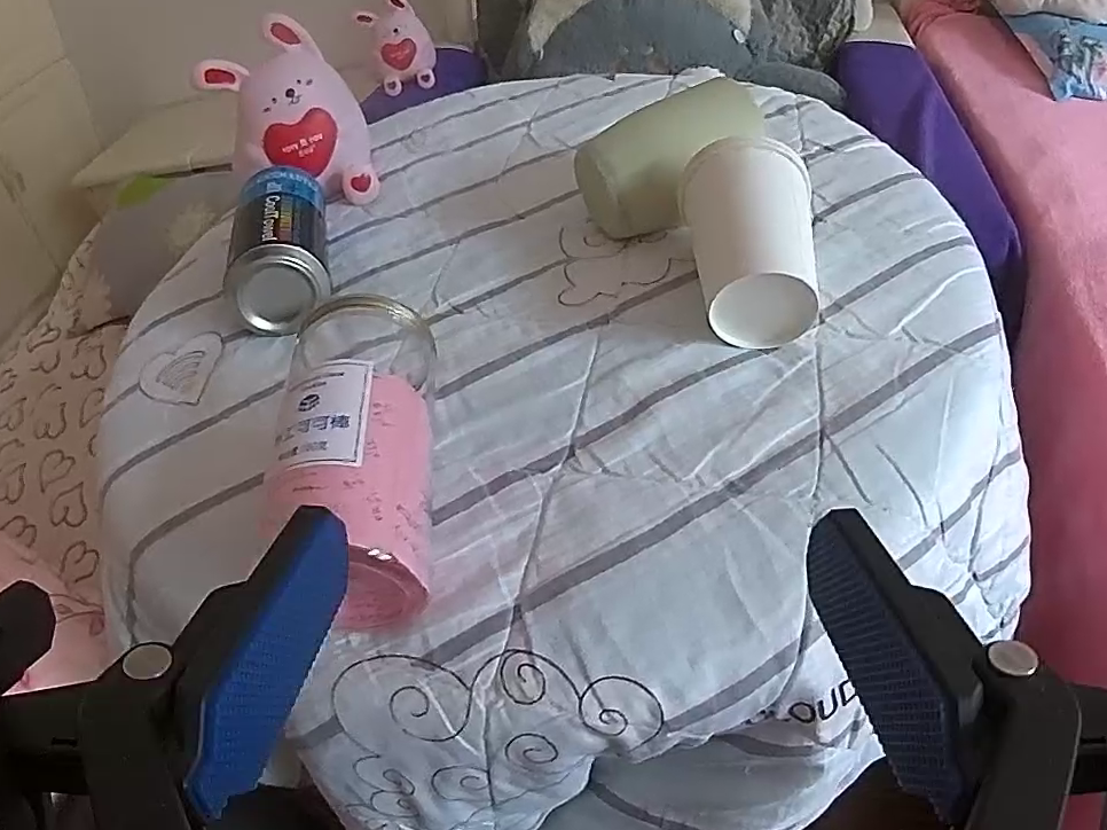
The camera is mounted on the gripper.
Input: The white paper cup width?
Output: About 2.3 inches, judging by the image.
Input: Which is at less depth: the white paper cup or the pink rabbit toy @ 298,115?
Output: The white paper cup sits closer.
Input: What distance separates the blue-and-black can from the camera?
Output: Roughly 14.8 inches.
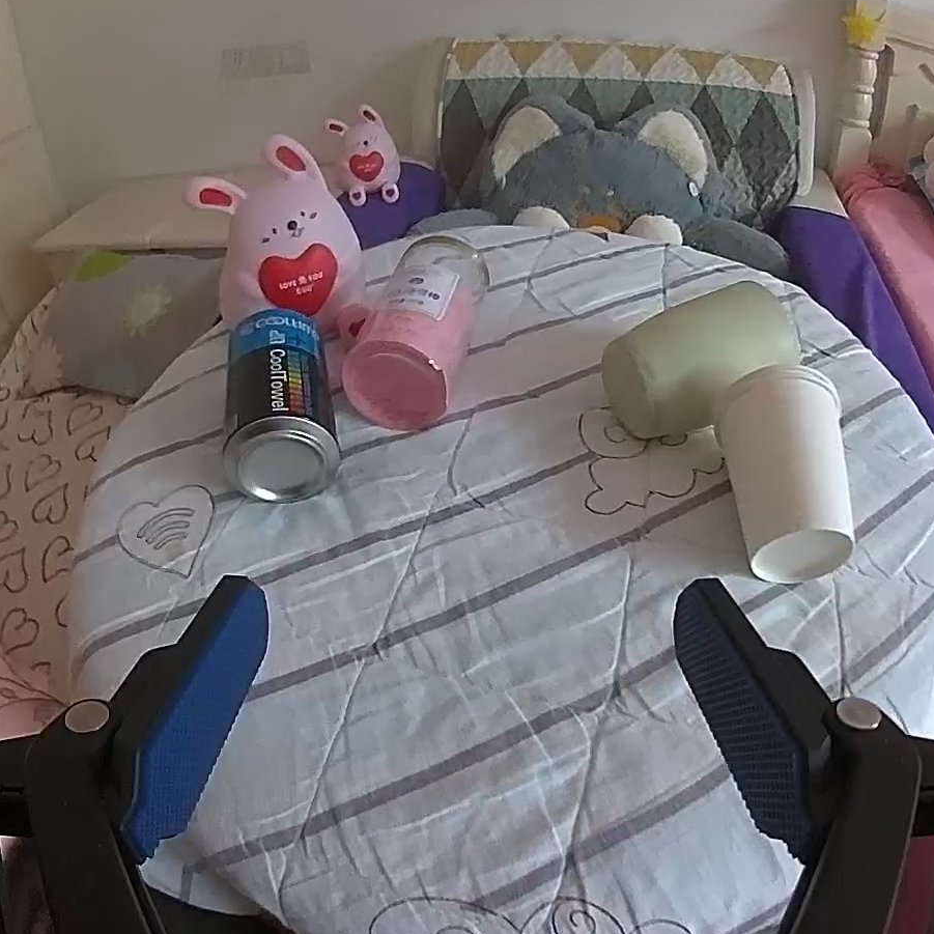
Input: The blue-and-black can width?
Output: About 2.3 inches, judging by the image.
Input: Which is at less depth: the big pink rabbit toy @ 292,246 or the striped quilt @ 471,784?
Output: The striped quilt sits closer.
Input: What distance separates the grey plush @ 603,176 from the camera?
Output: Roughly 37.6 inches.
